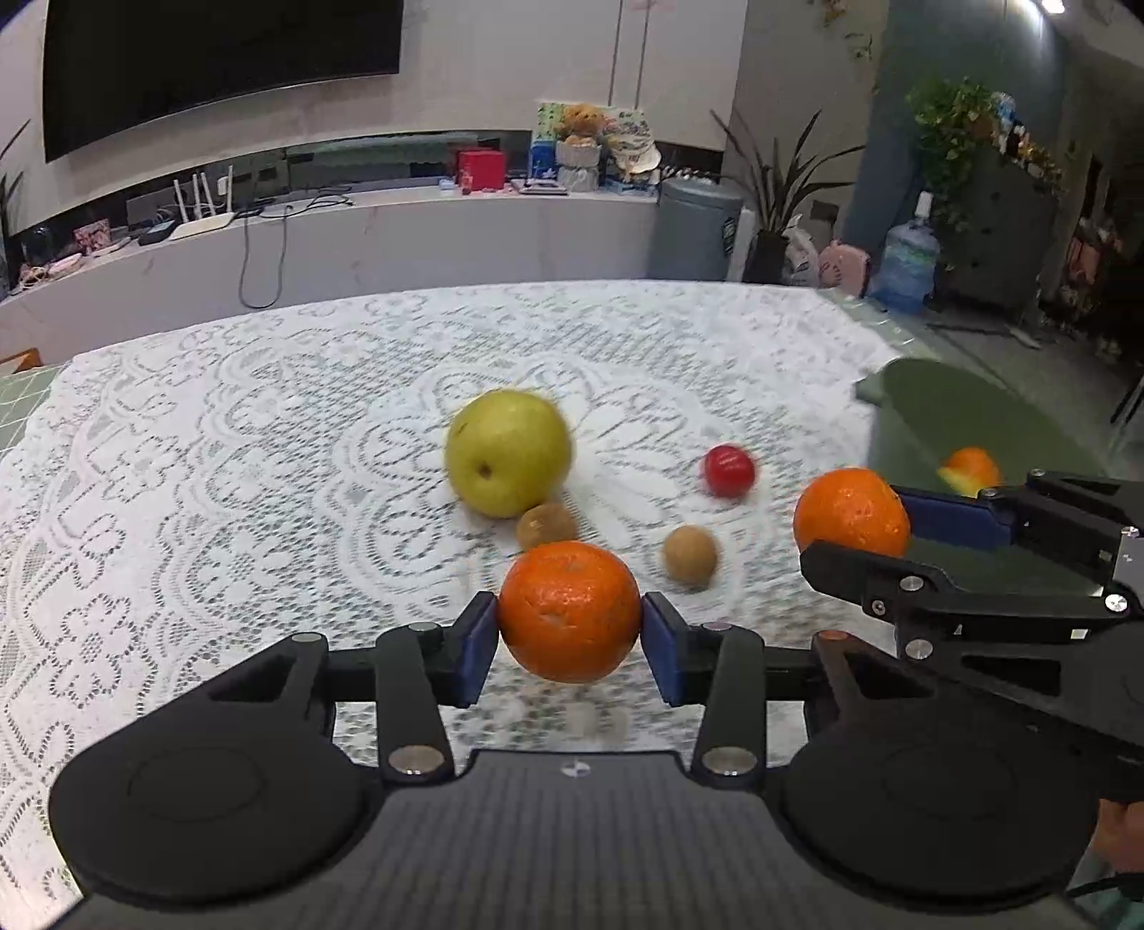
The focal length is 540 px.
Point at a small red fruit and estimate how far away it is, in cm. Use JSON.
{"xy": [730, 471], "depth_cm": 28.1}
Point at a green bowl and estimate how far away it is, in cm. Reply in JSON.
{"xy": [923, 401], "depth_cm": 30.5}
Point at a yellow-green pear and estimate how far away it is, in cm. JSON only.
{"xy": [508, 453], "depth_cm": 23.0}
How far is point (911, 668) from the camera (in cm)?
7.6
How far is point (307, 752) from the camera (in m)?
0.055
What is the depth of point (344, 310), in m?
0.445
